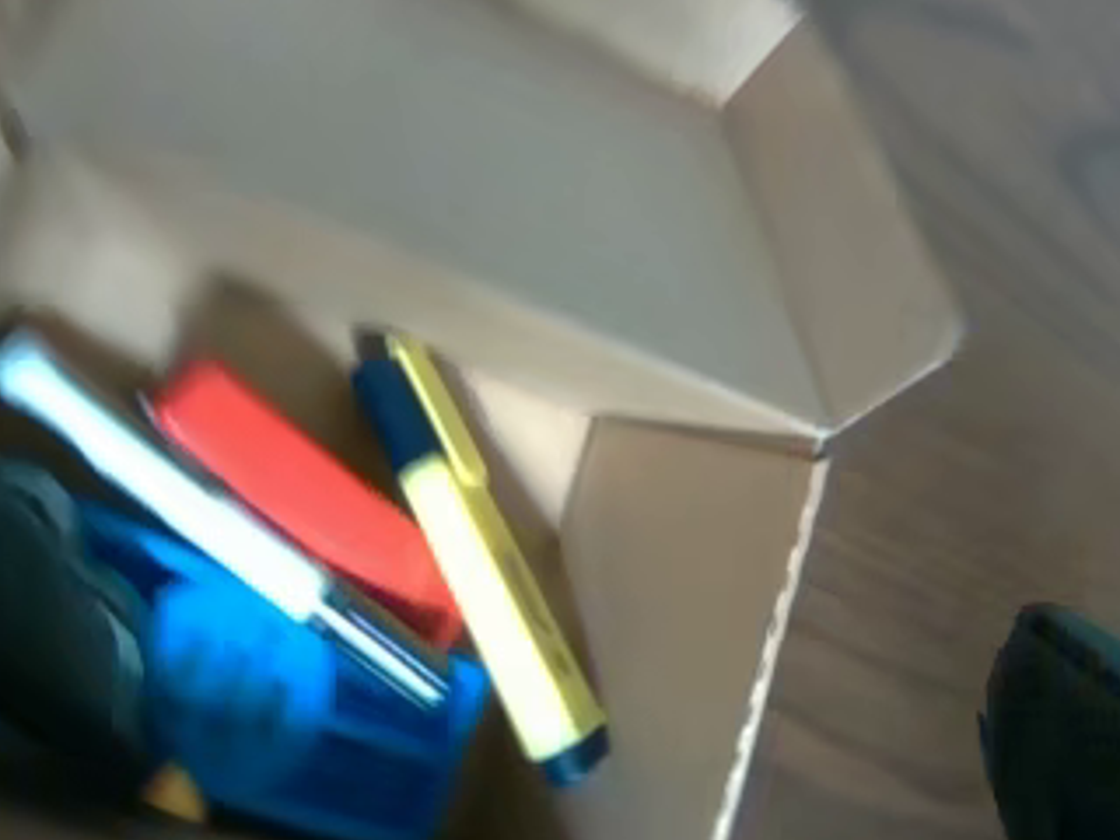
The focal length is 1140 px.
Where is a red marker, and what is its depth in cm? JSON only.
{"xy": [218, 421], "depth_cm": 26.5}
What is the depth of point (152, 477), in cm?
26.6
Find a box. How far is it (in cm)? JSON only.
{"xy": [414, 99], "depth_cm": 27.1}
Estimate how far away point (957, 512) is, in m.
0.415
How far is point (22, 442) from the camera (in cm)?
27.9
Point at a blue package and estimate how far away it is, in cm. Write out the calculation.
Position in the image: (302, 747)
Edge pixels: (206, 797), (282, 617)
Apparent size = sqrt((282 - 206)^2 + (797 - 617)^2) = 195 px
Physical size ≈ 4.6 cm
Distance from the camera = focal length * physical size / apparent size = 1140 * 4.6 / 195 = 26.9 cm
